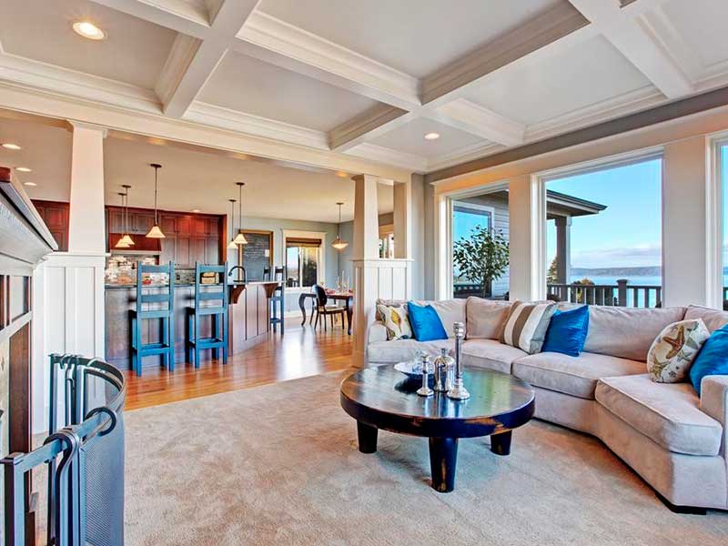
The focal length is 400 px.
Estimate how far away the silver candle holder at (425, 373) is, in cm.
237.5
